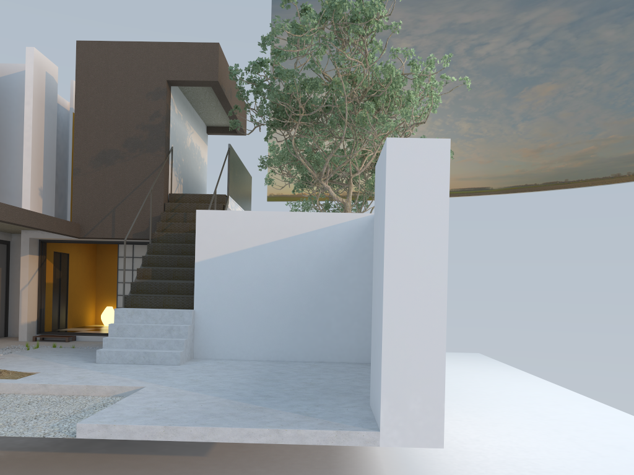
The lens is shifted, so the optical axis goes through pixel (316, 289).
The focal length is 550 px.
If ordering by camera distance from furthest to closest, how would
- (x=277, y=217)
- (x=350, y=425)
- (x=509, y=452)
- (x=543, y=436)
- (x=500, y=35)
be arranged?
(x=500, y=35) > (x=277, y=217) > (x=543, y=436) > (x=509, y=452) > (x=350, y=425)

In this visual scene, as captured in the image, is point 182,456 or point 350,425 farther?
point 182,456

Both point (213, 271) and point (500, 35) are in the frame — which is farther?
point (500, 35)

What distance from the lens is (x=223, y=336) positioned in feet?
27.0

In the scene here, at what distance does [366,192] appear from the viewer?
1643 cm

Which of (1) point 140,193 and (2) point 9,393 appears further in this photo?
(1) point 140,193

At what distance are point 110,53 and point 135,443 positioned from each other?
7.72 m

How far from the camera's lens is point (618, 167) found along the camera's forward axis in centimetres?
1754

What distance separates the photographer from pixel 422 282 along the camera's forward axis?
416 centimetres

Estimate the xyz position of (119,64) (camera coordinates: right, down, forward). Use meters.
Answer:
(-3.77, -4.29, 10.42)

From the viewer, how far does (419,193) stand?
416 cm

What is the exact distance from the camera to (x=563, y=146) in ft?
61.4

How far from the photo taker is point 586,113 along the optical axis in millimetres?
18265

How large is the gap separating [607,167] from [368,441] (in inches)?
675

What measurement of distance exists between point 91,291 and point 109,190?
4126 millimetres

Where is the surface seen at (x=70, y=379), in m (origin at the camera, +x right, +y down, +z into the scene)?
(-2.77, 1.02, 6.16)

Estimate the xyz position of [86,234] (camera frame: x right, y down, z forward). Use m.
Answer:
(-4.39, -1.04, 10.42)

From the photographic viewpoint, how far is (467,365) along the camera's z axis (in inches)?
552

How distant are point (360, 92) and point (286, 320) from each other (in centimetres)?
412

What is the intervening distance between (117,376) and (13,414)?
5.20 feet

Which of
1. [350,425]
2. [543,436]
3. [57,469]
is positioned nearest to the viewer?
[350,425]

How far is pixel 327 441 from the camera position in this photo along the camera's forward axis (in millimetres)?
4167

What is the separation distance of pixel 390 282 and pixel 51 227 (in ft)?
24.1
